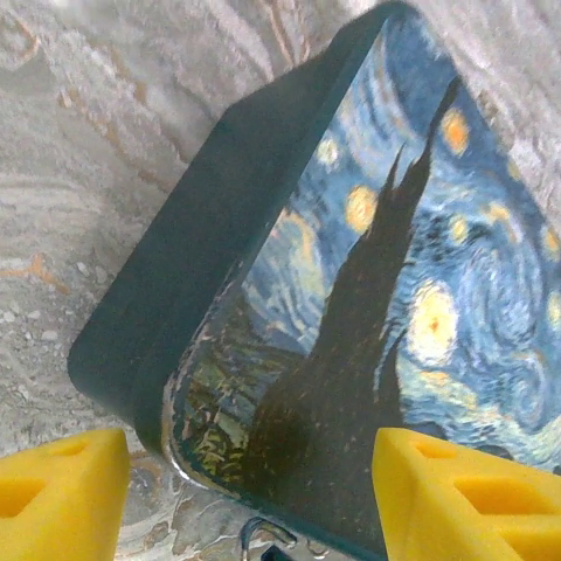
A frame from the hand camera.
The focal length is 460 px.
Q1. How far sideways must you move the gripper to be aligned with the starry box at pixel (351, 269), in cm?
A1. 2.4 centimetres to the right

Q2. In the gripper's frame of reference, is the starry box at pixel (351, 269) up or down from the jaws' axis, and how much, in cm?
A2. 2.8 centimetres up

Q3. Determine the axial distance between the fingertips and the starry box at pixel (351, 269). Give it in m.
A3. 0.027 metres

